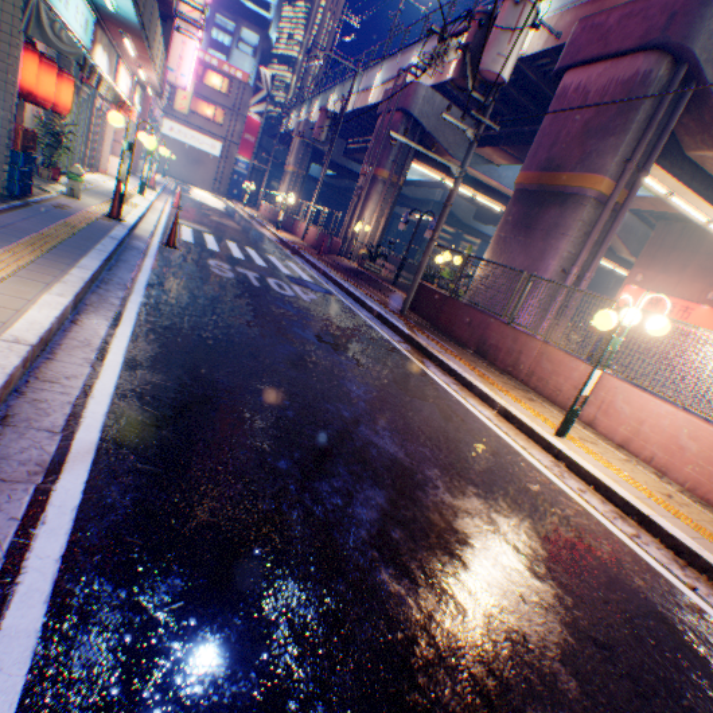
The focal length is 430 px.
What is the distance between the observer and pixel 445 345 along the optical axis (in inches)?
426

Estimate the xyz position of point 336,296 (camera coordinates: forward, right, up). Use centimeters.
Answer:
(1305, -59, 176)

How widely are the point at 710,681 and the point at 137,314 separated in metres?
6.47

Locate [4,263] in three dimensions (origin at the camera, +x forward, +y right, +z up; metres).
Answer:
(4.80, -3.89, 1.02)

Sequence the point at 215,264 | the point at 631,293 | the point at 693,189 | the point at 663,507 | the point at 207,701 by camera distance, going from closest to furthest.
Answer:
the point at 207,701
the point at 663,507
the point at 215,264
the point at 693,189
the point at 631,293

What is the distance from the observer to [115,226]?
361 inches

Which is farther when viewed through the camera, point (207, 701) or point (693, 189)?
point (693, 189)

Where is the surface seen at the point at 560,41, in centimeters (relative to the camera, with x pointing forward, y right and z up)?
(1448, 655, 1009)

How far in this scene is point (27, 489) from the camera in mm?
2304

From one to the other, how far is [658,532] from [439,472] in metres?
2.67

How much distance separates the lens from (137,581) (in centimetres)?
204

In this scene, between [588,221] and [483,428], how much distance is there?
8.08 metres

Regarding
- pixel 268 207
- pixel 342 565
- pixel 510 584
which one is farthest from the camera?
pixel 268 207

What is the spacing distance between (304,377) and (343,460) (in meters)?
1.88

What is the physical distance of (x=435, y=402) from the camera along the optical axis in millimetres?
6634

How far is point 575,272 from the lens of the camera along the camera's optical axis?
1155 centimetres

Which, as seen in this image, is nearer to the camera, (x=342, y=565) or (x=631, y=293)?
(x=342, y=565)

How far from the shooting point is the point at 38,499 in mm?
2277

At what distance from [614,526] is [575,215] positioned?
914 cm

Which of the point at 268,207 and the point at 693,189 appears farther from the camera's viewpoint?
the point at 268,207

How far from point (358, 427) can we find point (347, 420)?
150 mm

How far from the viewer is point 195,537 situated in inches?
95.6

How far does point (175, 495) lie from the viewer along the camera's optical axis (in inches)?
106
